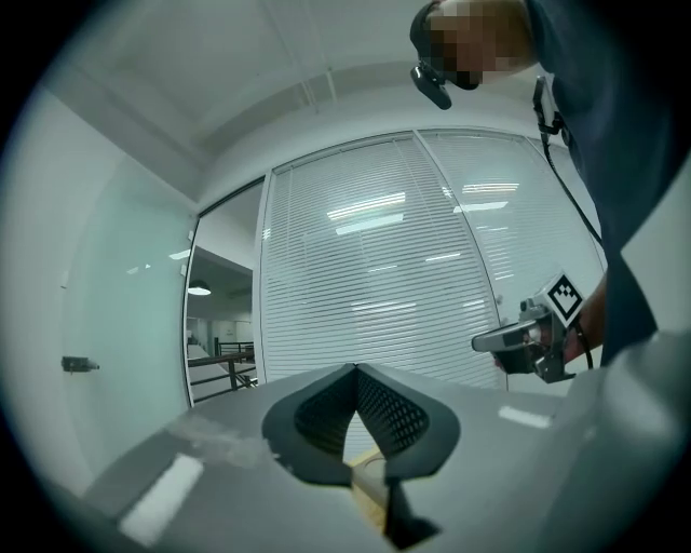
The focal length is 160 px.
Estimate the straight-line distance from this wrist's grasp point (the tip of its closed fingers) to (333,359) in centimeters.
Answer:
62.7

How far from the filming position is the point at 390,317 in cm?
65.7

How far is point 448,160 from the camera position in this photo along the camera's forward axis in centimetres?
77.9

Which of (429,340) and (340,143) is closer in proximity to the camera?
(429,340)

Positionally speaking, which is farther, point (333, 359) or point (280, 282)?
point (280, 282)

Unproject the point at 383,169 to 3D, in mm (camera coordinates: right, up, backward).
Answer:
(211, 656, -859)

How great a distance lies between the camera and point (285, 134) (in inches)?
45.74

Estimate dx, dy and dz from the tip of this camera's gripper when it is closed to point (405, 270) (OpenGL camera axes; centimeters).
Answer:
(24.1, 8.8, -58.2)

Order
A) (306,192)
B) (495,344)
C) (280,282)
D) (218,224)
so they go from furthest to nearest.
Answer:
(218,224) > (306,192) > (280,282) > (495,344)

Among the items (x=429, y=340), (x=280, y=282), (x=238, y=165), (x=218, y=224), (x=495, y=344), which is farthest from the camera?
(x=218, y=224)

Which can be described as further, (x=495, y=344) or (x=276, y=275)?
(x=276, y=275)

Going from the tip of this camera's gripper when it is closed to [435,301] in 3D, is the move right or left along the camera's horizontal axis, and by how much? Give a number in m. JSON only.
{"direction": "right", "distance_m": 0.356}

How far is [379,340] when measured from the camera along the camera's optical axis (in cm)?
64.2

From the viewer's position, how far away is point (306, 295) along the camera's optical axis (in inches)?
29.80

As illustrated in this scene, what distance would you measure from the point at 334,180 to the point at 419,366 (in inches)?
42.44

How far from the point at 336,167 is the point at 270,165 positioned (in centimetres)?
55.7

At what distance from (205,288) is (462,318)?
12.098ft

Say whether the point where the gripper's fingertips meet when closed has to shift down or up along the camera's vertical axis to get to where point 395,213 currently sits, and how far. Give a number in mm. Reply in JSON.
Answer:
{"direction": "up", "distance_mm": 381}

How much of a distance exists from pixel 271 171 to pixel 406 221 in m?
1.055

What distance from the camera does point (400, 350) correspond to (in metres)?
0.614

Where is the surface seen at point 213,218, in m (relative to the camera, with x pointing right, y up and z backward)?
(-1.551, 0.686, -1.493)

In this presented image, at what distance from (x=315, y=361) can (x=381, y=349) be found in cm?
29.3

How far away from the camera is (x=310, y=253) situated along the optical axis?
812 millimetres

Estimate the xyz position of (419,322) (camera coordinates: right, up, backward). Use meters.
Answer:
(0.291, -0.181, -0.627)

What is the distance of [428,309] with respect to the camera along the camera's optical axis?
0.631m

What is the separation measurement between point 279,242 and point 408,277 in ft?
2.316

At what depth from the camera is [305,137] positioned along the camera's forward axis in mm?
1066
